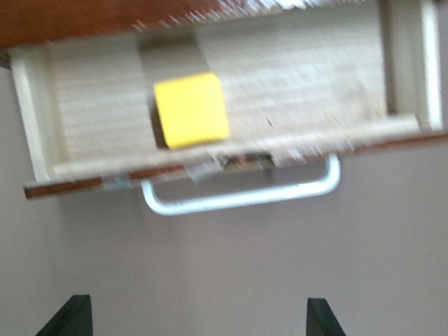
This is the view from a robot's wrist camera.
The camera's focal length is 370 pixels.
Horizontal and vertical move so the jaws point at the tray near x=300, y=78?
Correction is 3.2 inches right and 5.0 inches up.
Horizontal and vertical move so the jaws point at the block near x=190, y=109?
Correction is 0.6 inches left and 3.7 inches up.
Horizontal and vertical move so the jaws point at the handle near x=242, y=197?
Correction is 1.1 inches right and 0.6 inches up.
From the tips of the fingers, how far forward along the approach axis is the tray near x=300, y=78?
I'd say 7.4 inches.
